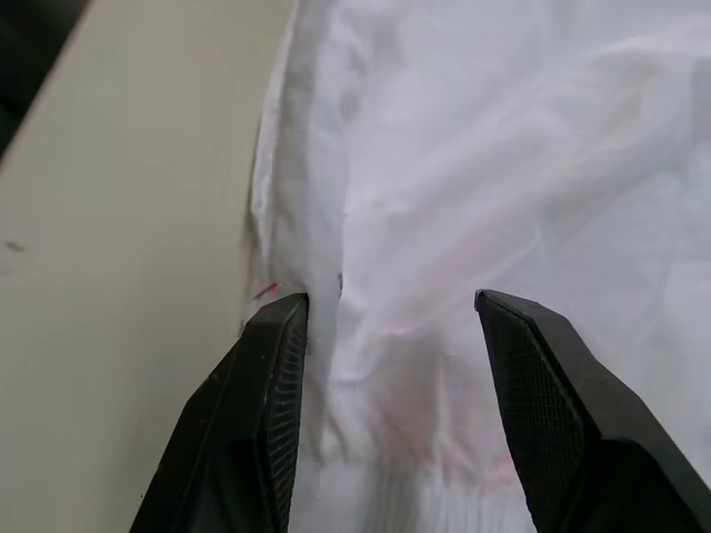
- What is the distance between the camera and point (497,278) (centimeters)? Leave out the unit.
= 12.2
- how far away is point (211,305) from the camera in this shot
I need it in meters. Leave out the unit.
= 0.115
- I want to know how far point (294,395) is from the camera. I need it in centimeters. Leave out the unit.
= 8.1
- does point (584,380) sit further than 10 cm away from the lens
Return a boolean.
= False
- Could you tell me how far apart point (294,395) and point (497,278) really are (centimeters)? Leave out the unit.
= 6.9
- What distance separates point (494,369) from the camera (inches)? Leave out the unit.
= 3.6
